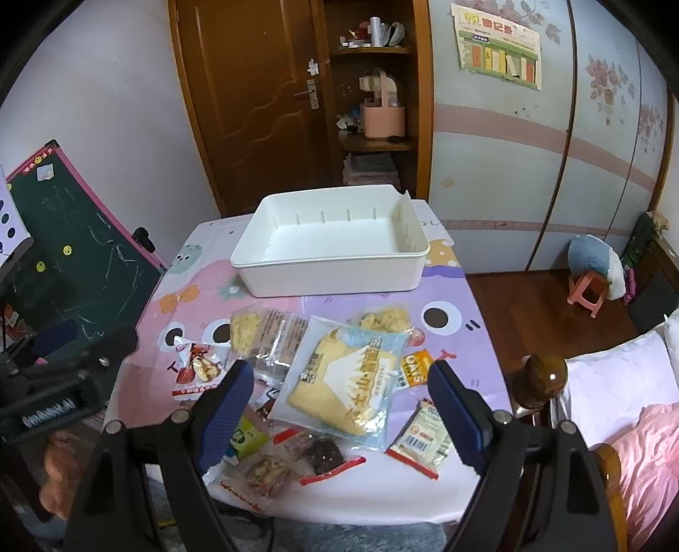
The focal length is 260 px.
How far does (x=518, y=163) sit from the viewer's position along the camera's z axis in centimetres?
84.2

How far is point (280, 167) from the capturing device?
1507mm

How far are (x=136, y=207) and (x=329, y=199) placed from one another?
3.199ft

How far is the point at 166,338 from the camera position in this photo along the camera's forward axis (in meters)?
0.400

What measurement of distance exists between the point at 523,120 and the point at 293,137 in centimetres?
126.3

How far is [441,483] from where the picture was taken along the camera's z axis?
22.0 cm

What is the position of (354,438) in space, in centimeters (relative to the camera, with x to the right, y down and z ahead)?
(1.5, 15.3, 24.1)

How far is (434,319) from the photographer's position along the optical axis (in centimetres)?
37.9

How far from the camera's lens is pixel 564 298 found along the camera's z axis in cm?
115.2

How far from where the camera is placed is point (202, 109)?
1146mm

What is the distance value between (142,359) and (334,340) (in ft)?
1.225

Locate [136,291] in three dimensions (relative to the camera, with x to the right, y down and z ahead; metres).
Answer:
(-0.630, -0.004, 0.622)

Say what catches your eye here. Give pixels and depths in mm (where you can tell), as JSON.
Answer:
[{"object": "red apple-chip packet", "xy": [197, 370], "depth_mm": 295}, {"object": "wooden bedpost", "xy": [541, 378], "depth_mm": 377}, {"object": "large pale-blue cake packet", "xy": [344, 382], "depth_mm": 272}, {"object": "empty white bin", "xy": [335, 246], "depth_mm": 530}, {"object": "pink stool", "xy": [588, 292]}]

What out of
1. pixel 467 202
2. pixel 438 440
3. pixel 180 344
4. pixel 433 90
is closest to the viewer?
pixel 438 440

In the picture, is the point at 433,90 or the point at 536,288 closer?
the point at 433,90

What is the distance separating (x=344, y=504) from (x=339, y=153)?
1.627 m

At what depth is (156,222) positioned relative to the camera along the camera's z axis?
3.358ft

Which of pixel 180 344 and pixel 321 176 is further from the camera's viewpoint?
pixel 321 176
